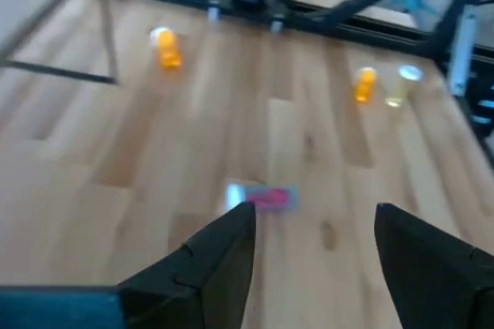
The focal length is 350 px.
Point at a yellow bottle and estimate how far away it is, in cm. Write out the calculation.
Position in the image: (365, 83)
Opposite edges: (361, 101), (369, 67)
Apparent span = √((369 - 361)² + (101 - 67)²) = 35 px
Physical span ≈ 5.5 cm
Depth = focal length · physical span / apparent span = 350 · 5.5 / 35 = 55.0 cm
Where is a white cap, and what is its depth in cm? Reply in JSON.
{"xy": [410, 72], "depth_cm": 49.8}
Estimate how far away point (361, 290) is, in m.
0.323
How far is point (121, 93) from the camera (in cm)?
41.3
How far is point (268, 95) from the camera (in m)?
0.477
